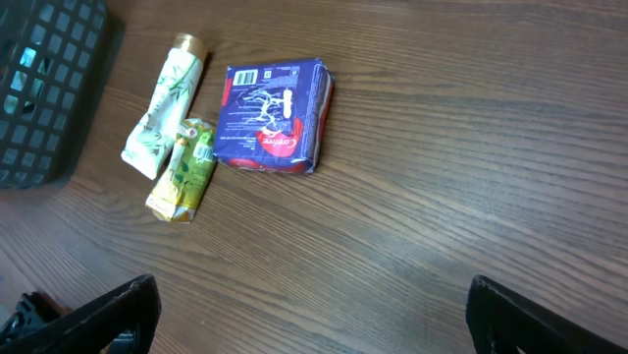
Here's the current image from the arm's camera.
Pointing the fingers straight at the gold cap calls for a shift of 18cm to the left and 5cm up.
The straight-line distance between the gripper tips and the packet at (175, 197) is 35cm.
Along where the gripper points, the separation between its tips and the gold cap is 41cm.
